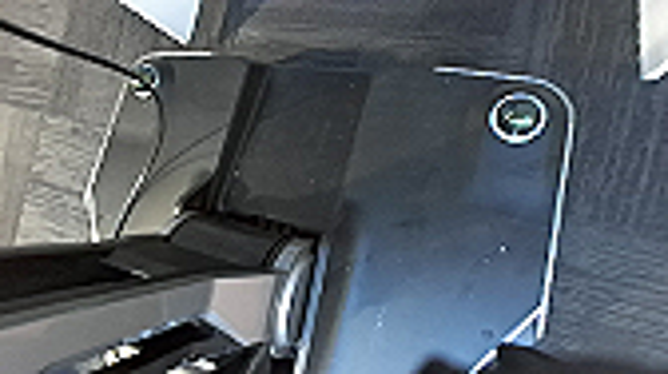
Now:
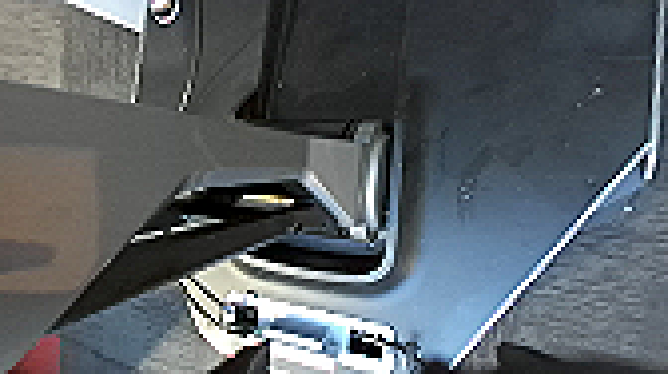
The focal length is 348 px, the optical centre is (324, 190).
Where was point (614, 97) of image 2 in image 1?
[515, 259]
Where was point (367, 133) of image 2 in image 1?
[292, 253]
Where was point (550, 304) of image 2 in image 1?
out of view
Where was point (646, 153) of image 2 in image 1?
[535, 318]
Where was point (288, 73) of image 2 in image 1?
[244, 166]
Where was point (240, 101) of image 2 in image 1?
[193, 188]
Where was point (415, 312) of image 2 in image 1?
out of view
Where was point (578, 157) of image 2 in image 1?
[480, 307]
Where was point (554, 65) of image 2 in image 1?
[470, 218]
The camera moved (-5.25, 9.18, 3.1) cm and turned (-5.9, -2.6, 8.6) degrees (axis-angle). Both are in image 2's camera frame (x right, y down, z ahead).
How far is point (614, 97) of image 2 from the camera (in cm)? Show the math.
Same point in image 1: (515, 259)
Lens distortion: small
With the camera's turn undone = (515, 259) rotated by (5.9, 2.6, -8.6) degrees = (540, 193)
Parallax in y = 193 - 97 = 96 px
Pixels from centre = 193 - 190 = 3 px
Depth = (focal length * move down - pixels from centre * move ahead) / parallax = (348 * 9.18 - 3 * 3.1) / 96 = (3194.64 - 9.3) / 96 = 3185.34 / 96 = 33.2 cm
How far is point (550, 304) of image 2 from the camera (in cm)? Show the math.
Same point in image 1: out of view, so can't triangulate
Depth ~ 60.4 cm
